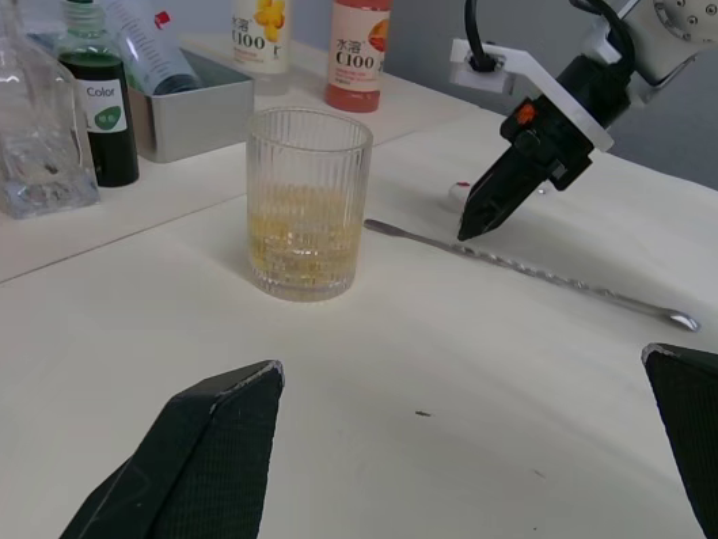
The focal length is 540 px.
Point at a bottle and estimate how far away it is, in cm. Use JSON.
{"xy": [359, 29], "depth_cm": 56.4}
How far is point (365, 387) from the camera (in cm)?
27.8
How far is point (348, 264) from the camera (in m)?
0.33
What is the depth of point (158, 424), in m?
0.07
